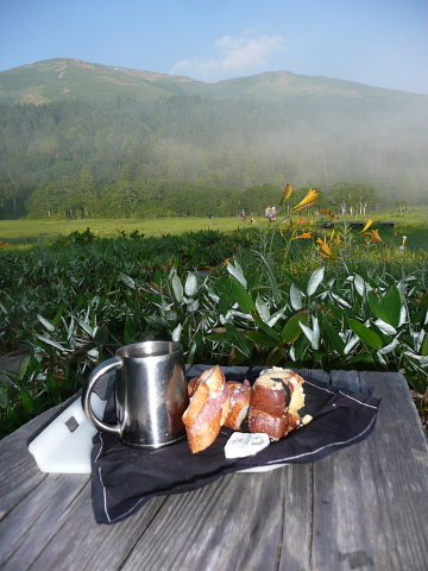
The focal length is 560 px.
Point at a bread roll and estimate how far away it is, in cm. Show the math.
Location: (207, 409)
Edge pixels: (195, 452), (218, 365)
Size in pixels = √((218 − 195)² + (452 − 365)²) = 90 px
Actual size ≈ 7.7 cm
Distance = focal length × actual size / size in pixels = 560 × 7.7 / 90 = 47.9 cm
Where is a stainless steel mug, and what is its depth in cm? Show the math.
Location: (144, 394)
Edge pixels: (139, 445), (149, 342)
Size in pixels = √((149 − 139)² + (445 − 342)²) = 103 px
Actual size ≈ 9.1 cm
Distance = focal length × actual size / size in pixels = 560 × 9.1 / 103 = 49.5 cm
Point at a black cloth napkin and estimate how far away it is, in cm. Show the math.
Location: (202, 468)
Edge pixels: (93, 484), (378, 403)
Size in pixels = √((378 − 93)² + (484 − 403)²) = 296 px
Actual size ≈ 24.4 cm
Distance = focal length × actual size / size in pixels = 560 × 24.4 / 296 = 46.2 cm
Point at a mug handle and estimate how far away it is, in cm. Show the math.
Location: (89, 389)
Edge pixels: (96, 427), (101, 363)
Size in pixels = √((101 − 96)² + (427 − 363)²) = 64 px
Actual size ≈ 5.6 cm
Distance = focal length × actual size / size in pixels = 560 × 5.6 / 64 = 49.0 cm
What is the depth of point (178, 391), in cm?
50.3
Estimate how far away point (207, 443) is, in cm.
47.8
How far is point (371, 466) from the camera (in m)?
0.463
